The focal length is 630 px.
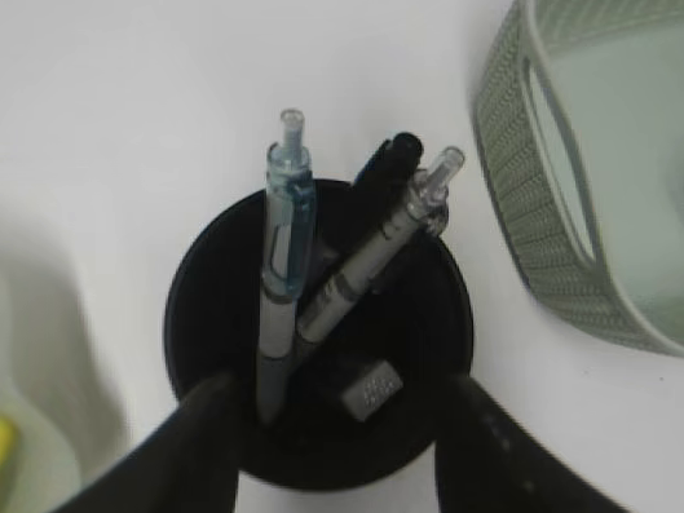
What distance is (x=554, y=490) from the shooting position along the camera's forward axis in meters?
0.08

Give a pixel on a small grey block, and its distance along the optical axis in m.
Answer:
(370, 389), 0.184 m

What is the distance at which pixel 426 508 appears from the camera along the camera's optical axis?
275mm

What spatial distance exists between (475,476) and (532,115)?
5.71 inches

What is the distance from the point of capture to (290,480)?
0.572ft

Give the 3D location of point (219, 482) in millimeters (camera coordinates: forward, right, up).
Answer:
(101, -20, -36)

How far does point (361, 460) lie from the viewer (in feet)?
0.58

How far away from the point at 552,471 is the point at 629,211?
24.5 cm

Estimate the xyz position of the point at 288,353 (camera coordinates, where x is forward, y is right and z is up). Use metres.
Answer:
(0.189, -0.016, -0.029)

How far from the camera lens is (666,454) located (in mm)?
291

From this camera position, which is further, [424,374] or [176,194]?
[176,194]

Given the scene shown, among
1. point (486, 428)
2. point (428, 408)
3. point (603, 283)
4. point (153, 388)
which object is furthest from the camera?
point (153, 388)

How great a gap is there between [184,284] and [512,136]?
12.8 centimetres

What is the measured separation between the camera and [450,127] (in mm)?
298

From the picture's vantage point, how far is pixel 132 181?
0.902 feet

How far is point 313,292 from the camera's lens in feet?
0.64

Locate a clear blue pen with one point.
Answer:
(286, 242)

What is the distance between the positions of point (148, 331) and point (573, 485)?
21.7 centimetres

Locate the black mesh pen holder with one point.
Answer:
(201, 353)

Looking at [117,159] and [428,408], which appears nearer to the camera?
[428,408]
